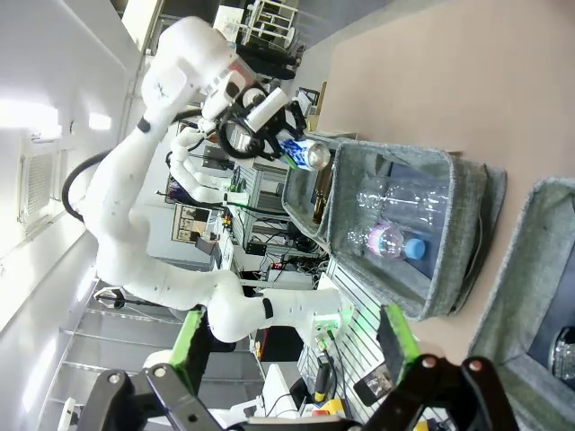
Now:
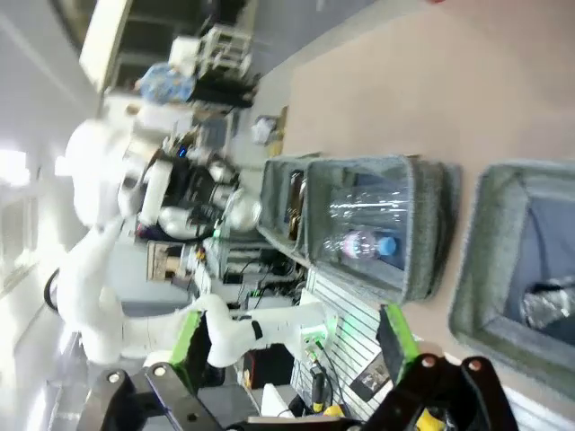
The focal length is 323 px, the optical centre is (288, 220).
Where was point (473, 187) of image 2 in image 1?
[520, 202]
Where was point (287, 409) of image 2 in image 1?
[288, 393]
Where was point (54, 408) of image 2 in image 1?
[63, 355]
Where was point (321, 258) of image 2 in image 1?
[342, 249]
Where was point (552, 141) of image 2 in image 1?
out of view
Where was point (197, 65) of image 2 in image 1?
[240, 33]
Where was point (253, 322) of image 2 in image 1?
[265, 300]
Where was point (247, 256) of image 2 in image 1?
[273, 227]
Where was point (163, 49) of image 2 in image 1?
[206, 13]
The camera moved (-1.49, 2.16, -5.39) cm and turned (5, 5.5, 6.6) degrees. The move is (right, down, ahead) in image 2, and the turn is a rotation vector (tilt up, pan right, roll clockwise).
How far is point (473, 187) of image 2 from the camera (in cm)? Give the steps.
Match in image 1: (520, 202)
Lens distortion: too large to triangulate
Estimated depth ≈ 41.6 cm
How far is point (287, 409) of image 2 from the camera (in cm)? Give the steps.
Match in image 1: (288, 393)
Lens distortion: too large to triangulate
Estimated depth ≈ 96.3 cm
